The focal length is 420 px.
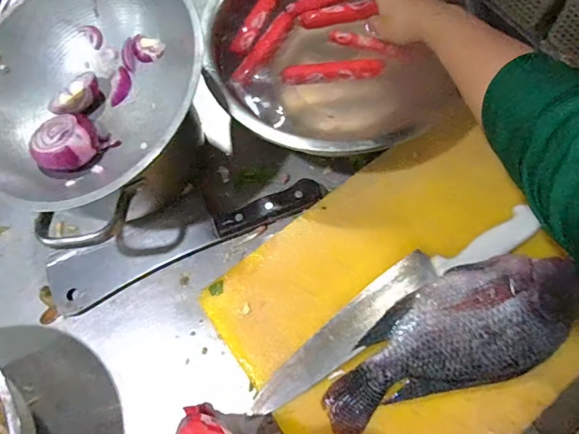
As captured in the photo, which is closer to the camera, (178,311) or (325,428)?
(325,428)

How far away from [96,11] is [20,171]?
192 mm

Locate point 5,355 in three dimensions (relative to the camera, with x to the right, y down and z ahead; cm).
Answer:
(-30.9, 15.0, 50.0)

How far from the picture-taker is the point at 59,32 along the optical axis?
48.0 centimetres

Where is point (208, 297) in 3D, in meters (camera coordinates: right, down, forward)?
(-0.086, 0.086, 0.472)

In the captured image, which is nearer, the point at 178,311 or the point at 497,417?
the point at 497,417

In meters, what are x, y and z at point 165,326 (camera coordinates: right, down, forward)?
(-0.139, 0.122, 0.500)

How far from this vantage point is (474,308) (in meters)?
0.398

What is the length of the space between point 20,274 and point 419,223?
479 mm

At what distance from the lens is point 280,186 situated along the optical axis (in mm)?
534

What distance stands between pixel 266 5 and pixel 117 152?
262mm

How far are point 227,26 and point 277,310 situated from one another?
1.134 ft

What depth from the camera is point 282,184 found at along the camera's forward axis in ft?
1.754

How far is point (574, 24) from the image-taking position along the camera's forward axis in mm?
852

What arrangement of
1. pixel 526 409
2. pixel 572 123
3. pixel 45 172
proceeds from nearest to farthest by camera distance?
pixel 572 123
pixel 526 409
pixel 45 172

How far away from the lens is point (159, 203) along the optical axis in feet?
1.773

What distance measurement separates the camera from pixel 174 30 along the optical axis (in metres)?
0.459

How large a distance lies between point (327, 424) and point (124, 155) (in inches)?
13.33

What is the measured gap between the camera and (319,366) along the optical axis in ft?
1.420

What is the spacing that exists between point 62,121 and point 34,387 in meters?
0.280

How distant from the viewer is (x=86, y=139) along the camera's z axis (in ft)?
1.459

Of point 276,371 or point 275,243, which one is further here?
point 275,243

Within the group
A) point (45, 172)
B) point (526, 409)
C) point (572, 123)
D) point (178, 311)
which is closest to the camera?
point (572, 123)
